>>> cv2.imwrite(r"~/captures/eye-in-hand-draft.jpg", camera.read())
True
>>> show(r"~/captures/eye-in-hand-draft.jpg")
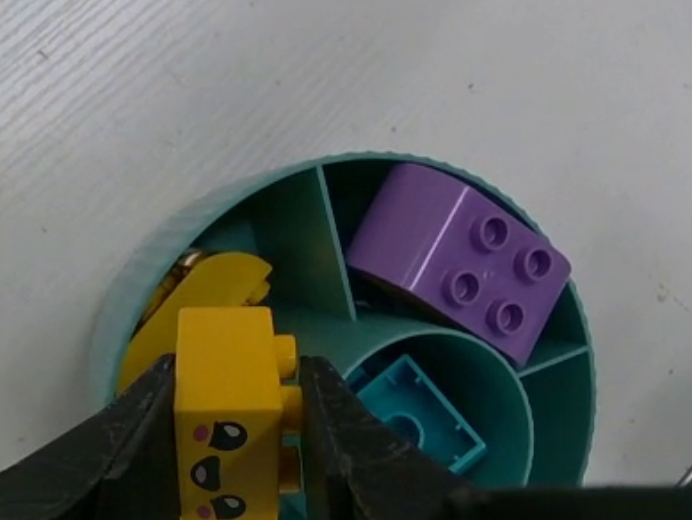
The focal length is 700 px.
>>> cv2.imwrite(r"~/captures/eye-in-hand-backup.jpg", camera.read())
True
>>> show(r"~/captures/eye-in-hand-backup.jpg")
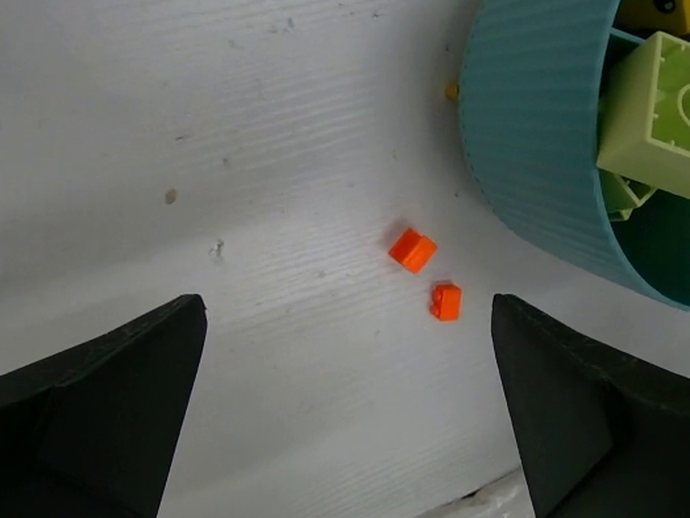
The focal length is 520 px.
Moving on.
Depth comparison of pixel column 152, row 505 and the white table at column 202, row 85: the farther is the white table at column 202, row 85.
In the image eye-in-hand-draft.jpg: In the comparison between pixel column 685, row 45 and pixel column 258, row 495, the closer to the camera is pixel column 258, row 495.
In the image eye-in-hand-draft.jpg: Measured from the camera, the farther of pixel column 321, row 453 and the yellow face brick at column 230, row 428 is the yellow face brick at column 230, row 428.
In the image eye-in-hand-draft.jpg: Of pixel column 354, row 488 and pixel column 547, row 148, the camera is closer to pixel column 354, row 488.
